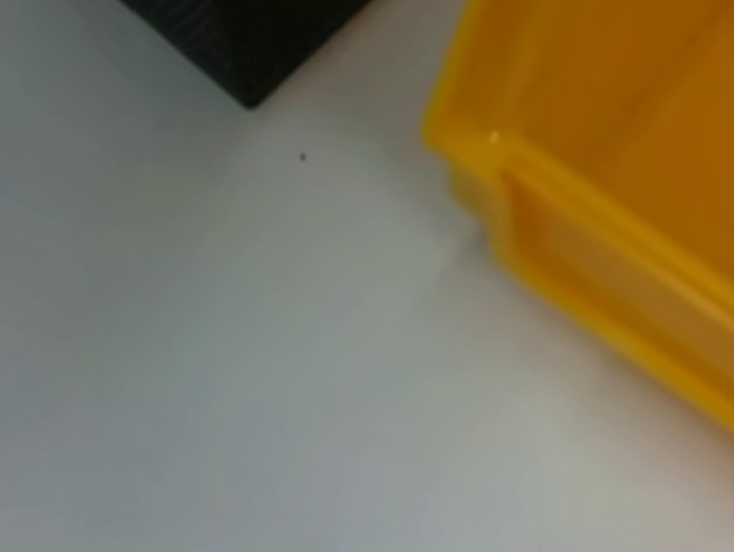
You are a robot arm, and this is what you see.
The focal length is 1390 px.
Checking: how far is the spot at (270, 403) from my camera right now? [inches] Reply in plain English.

Looks like 10.3 inches.

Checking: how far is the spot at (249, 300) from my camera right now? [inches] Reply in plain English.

Looks like 10.6 inches.

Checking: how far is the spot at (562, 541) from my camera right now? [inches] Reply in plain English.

Looks like 9.8 inches.

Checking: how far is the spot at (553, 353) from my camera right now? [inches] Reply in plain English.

Looks like 10.3 inches.

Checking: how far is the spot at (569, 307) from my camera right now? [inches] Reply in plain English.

Looks like 9.2 inches.

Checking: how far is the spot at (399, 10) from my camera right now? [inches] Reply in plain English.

Looks like 11.4 inches.

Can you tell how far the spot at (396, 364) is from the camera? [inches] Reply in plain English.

About 10.3 inches.

